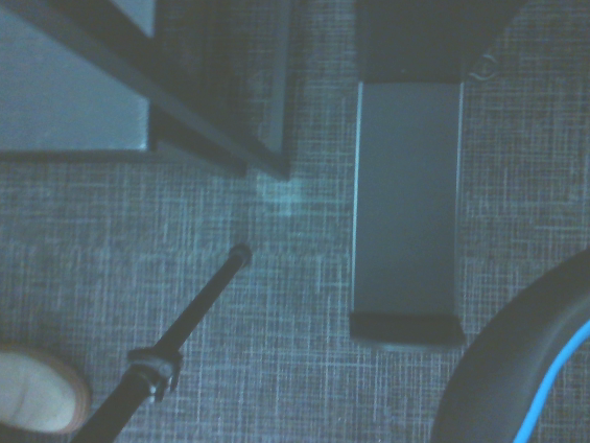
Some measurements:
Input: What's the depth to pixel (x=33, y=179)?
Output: 93.8cm.
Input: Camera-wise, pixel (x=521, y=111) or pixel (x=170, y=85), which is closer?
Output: Pixel (x=170, y=85).
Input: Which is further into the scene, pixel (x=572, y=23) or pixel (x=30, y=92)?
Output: Pixel (x=572, y=23).
